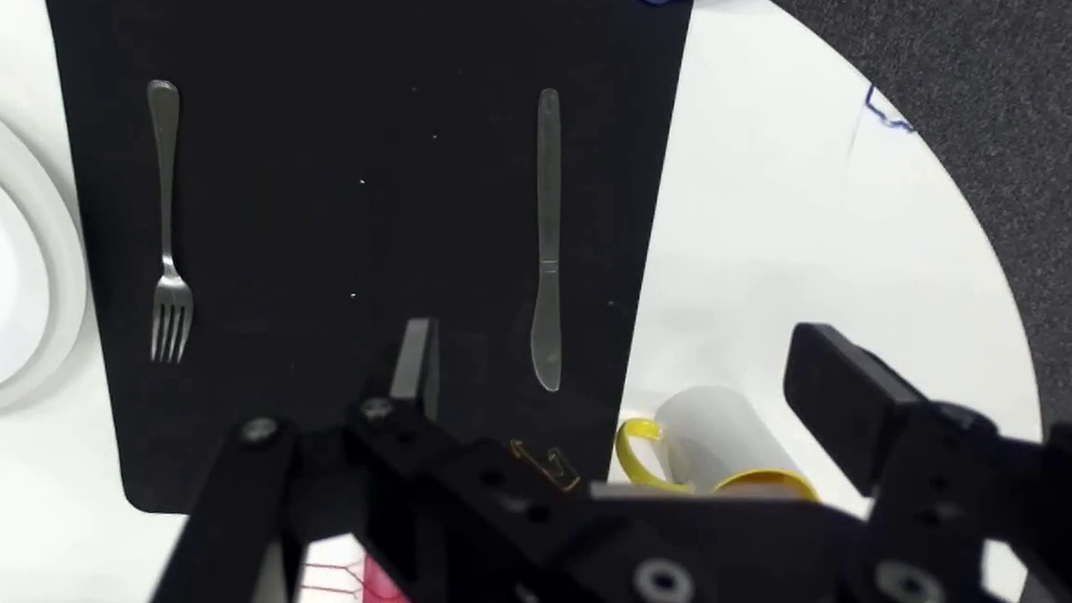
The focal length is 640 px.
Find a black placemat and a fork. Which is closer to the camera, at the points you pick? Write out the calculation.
Black placemat: at (362, 51), depth ≈ 37.8 cm
Fork: at (174, 294), depth ≈ 42.6 cm
Comparison: 37.8 < 42.6
Answer: black placemat
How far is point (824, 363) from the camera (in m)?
0.146
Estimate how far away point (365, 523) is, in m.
0.115
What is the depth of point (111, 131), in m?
0.388
